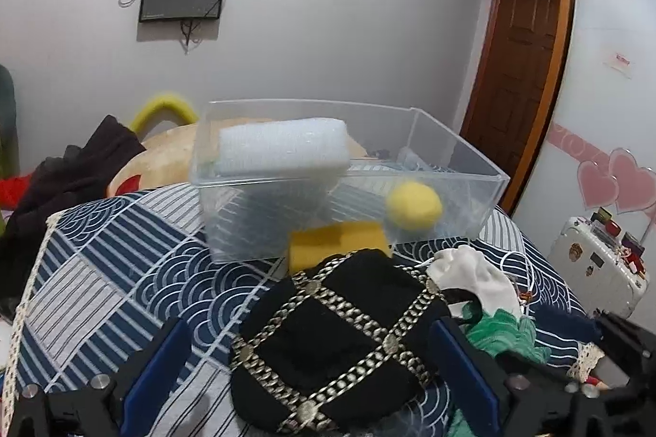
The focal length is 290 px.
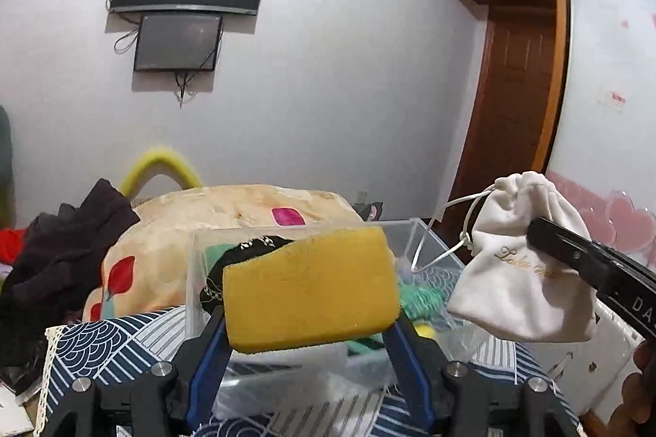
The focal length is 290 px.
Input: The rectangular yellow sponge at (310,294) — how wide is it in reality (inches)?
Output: 1.7 in
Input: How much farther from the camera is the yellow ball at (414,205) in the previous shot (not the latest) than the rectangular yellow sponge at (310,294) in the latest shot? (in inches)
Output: 4.2 in
